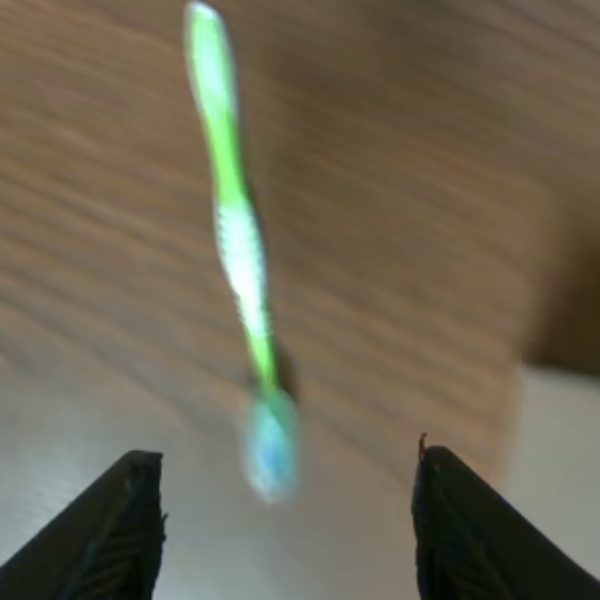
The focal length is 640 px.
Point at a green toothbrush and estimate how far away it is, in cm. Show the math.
Pixel: (211, 60)
Edge pixels: (208, 6), (278, 501)
Size in pixels = sqrt((278 - 208)**2 + (501 - 6)**2) = 500 px
True size ~ 20.0 cm
Depth = focal length * true size / size in pixels = 640 * 20.0 / 500 = 25.6 cm
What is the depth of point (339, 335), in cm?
25.8
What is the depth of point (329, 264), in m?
0.26
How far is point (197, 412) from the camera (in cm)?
25.1
